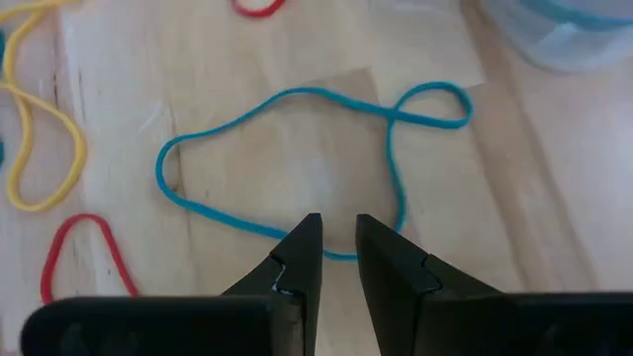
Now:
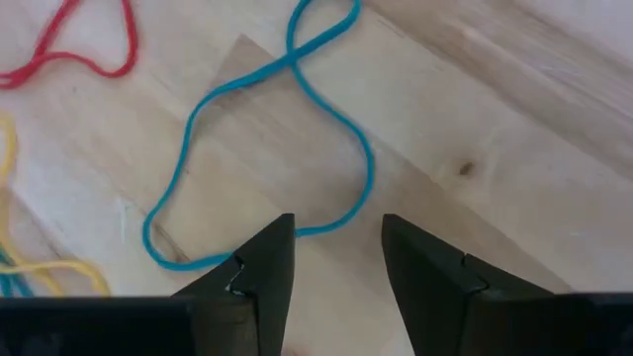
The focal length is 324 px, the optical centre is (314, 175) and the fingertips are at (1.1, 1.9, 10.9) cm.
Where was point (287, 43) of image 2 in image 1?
[398, 102]
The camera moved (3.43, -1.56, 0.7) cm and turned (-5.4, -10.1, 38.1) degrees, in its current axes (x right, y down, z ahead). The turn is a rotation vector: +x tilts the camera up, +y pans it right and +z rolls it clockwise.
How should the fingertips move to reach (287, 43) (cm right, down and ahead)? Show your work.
In image 1: (398, 102)
Lens distortion: small
Without the rotation = (398, 102) rotated by (5.4, 10.1, -38.1) degrees = (382, 8)
Shift in x = 382 - 287 = 95 px
Pixels from centre = 382 - 314 = 68 px
Depth = (focal length · move right - pixels from centre · move ahead) / shift = (324 · 3.43 - 68 · 0.7) / 95 = (1111.32 - 47.6) / 95 = 1063.72 / 95 = 11.2 cm
Right of the camera = (x - centre x) · depth / focal length = (287 - 314) · 11.2 / 324 = -0.9 cm
Down from the camera = (y - centre y) · depth / focal length = (43 - 175) · 11.2 / 324 = -4.6 cm
Offset = (right, down, depth) - fingertips = (-0.9, -4.6, 11.2) - (1.1, 1.9, 10.9) = (-2.0, -6.5, 0.3) cm
If I closed now, would that point be between the fingertips? no
